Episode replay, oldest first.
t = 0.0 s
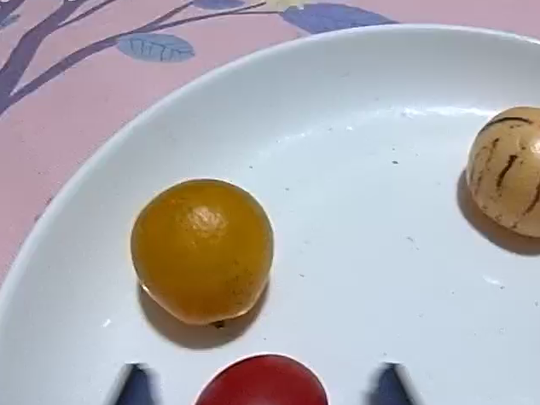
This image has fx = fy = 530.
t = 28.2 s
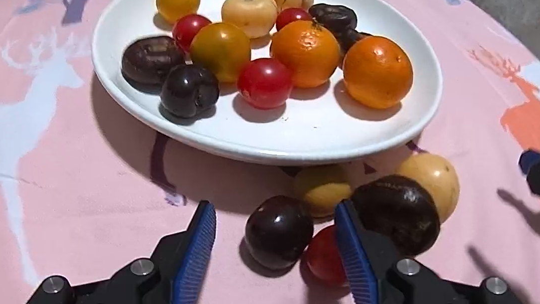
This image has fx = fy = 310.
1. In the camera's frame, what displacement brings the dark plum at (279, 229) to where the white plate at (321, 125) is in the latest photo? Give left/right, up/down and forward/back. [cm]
Right by 2.6 centimeters, up by 4.4 centimeters and forward by 6.2 centimeters.
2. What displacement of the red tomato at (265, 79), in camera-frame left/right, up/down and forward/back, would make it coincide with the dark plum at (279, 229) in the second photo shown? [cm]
Right by 0.7 centimeters, down by 6.9 centimeters and back by 4.6 centimeters.
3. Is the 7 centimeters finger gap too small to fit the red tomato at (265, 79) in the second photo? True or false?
False.
